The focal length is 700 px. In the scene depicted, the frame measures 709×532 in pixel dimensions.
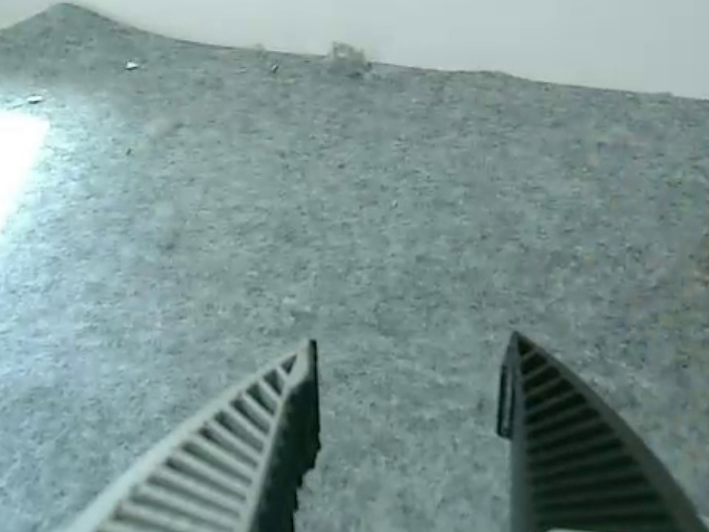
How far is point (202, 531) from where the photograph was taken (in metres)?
0.09

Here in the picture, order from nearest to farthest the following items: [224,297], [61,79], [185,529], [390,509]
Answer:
[185,529], [390,509], [224,297], [61,79]

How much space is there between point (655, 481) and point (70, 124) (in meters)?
0.45

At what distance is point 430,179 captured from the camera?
398 millimetres

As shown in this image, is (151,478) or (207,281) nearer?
(151,478)

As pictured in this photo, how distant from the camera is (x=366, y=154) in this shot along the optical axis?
41.8 centimetres

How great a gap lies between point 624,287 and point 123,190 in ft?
0.92

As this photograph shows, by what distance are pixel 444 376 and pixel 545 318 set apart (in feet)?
0.20

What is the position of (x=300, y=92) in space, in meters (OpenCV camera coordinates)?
(-0.037, -0.118, 0.473)

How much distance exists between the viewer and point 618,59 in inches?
19.32

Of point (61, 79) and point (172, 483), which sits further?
point (61, 79)

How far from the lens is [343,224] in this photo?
0.38 m

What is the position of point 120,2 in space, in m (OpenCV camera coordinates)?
(-0.194, -0.219, 0.587)

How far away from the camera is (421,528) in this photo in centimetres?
24.9

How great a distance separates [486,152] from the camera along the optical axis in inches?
16.20

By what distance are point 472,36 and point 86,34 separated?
0.974 feet

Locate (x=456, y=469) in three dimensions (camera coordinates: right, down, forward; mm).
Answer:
(39, 77, 266)

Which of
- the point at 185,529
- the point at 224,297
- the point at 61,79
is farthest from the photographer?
the point at 61,79

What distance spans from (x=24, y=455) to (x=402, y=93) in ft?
1.00

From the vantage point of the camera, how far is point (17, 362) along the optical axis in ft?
1.09

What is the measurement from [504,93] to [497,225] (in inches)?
5.10

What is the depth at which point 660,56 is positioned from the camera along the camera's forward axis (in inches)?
18.94
